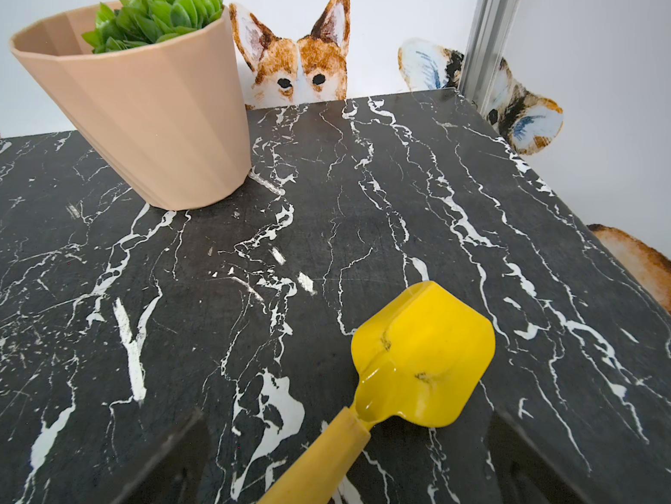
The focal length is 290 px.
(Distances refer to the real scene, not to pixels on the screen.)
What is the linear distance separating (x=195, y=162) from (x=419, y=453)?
0.240 metres

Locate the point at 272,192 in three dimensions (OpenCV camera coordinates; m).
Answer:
(-0.060, -0.053, 0.282)

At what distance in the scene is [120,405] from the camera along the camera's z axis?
0.562 ft

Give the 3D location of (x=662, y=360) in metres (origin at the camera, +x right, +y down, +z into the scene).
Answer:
(0.197, 0.061, 0.163)

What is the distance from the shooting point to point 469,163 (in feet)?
0.964

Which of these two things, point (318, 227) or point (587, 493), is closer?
point (587, 493)

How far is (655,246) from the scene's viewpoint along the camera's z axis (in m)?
0.228

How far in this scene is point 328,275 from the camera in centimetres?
21.8

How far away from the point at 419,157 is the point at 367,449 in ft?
0.839

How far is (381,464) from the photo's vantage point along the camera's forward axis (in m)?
0.144

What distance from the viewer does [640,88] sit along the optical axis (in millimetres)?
232

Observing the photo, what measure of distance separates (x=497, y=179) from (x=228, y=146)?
24.8cm

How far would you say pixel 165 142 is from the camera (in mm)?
213

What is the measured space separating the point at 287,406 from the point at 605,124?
14.04 inches

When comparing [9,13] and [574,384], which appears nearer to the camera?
[574,384]

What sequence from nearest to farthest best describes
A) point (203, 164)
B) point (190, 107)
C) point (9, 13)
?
point (190, 107) → point (203, 164) → point (9, 13)

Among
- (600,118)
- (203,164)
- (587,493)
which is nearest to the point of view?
(587,493)

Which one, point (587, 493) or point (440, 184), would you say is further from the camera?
point (440, 184)

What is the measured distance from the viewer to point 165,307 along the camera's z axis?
0.210m

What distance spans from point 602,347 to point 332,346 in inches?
6.64

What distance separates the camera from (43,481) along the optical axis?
0.152 metres

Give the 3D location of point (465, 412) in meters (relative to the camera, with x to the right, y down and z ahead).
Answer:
(0.072, 0.083, 0.155)

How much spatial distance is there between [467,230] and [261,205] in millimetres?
182
